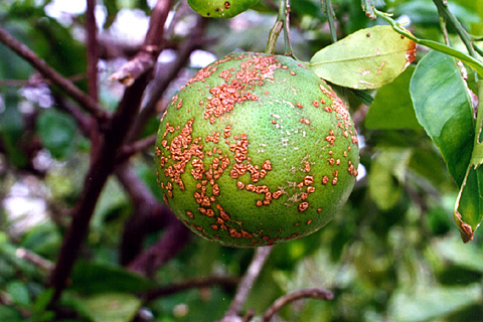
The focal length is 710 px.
To fit around the green unripe fruit located at 257,152, the fingers should spread 0.09 m.
Of the green unripe fruit located at 257,152 and the brown branch located at 95,184, the one with the larger depth is the brown branch.
Seen from the camera, the green leaf located at 445,110 lies at a depth of 0.32 m.
The 3D distance between the brown branch located at 95,184 and the green unripe fruit located at 257,152 comes to 0.16 m.
